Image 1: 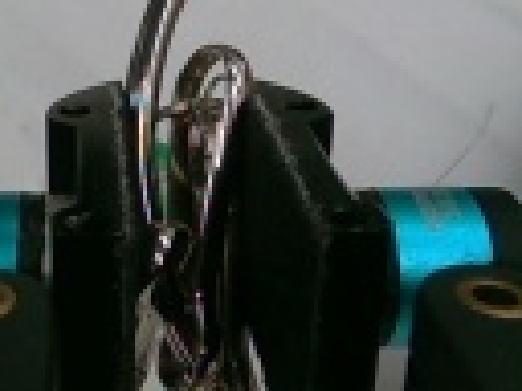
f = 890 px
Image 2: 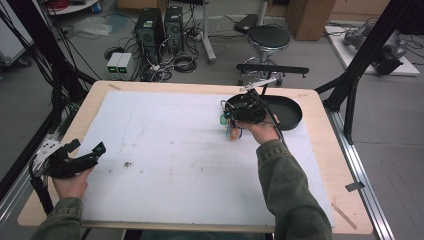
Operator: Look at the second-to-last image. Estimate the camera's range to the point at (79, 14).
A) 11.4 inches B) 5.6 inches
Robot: A
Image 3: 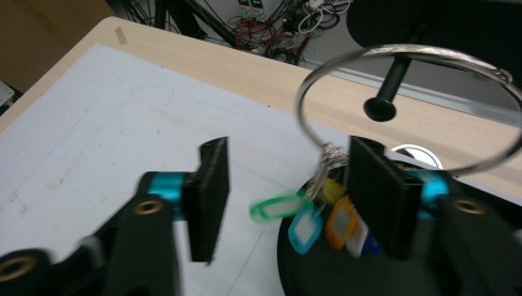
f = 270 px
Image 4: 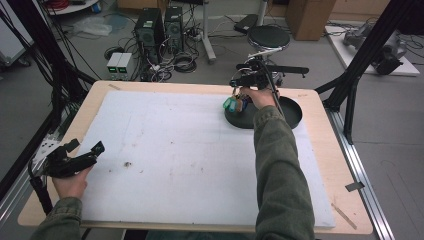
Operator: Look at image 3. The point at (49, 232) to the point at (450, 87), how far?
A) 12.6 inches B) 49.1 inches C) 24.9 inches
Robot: B
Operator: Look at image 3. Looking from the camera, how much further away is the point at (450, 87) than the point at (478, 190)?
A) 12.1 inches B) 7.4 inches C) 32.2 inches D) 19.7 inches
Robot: C
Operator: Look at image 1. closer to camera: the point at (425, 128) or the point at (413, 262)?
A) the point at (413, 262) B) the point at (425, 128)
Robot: A
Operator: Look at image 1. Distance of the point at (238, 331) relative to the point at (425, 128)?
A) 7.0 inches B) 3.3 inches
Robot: A
